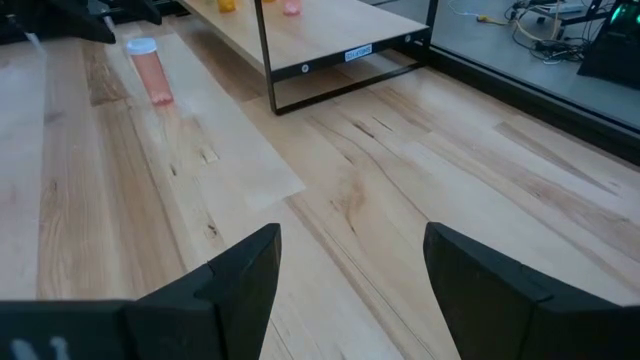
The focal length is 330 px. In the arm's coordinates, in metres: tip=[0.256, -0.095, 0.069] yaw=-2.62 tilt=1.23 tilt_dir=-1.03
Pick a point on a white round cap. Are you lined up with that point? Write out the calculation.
White round cap: pixel (141, 46)
Where the gripper would land if lowered straight down: (352, 343)
Error right in the picture ≈ -0.183 m
Error up in the picture ≈ 0.243 m
Picture right, in the arm's axes = (cos(yaw), sin(yaw)) = (cos(-2.62), sin(-2.62)) = (-0.867, -0.498)
Picture up, in the arm's axes = (-sin(yaw), cos(yaw)) = (0.498, -0.867)
Move = error right × picture right + error up × picture up = -0.183 × (-0.867, -0.498) + 0.243 × (0.498, -0.867) = (0.280, -0.120) m
Goal = tip + move = (0.256, -0.095) + (0.280, -0.120) = (0.536, -0.215) m
Distance to move = √(0.280² + (-0.120)²) = 0.305 m
Lined up (within 0.02 m)? 0.305 ≥ 0.02, so no
